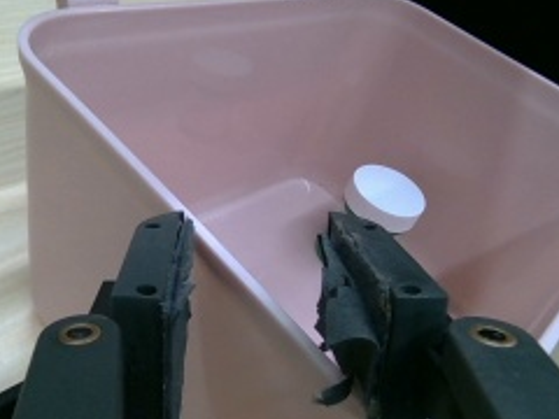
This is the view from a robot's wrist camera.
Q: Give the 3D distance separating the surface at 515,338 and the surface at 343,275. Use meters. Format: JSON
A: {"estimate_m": 0.031}
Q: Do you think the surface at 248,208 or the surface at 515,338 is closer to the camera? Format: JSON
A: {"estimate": "surface at 515,338"}
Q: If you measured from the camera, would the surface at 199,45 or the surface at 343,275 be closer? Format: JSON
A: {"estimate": "surface at 343,275"}
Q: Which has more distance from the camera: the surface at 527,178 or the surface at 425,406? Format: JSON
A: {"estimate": "surface at 527,178"}
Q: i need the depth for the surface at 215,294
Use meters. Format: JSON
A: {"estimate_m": 0.095}
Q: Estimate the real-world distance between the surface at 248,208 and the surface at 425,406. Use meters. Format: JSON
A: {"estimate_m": 0.238}
